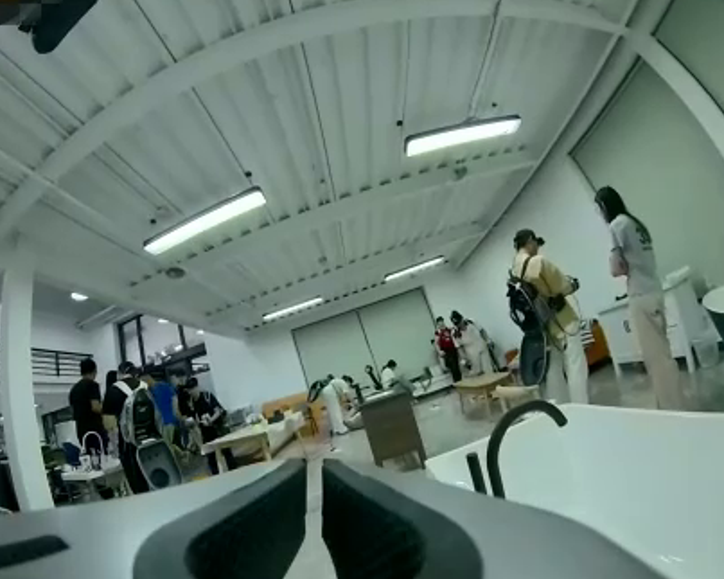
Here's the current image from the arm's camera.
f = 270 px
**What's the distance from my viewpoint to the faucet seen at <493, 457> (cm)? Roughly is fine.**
46 centimeters

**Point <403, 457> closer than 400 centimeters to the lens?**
yep

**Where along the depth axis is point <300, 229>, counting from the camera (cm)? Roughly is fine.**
299 centimeters

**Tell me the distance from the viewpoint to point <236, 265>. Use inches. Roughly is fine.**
137 inches

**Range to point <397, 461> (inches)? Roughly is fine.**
100 inches

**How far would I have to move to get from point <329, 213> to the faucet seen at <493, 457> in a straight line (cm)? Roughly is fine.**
290 centimeters

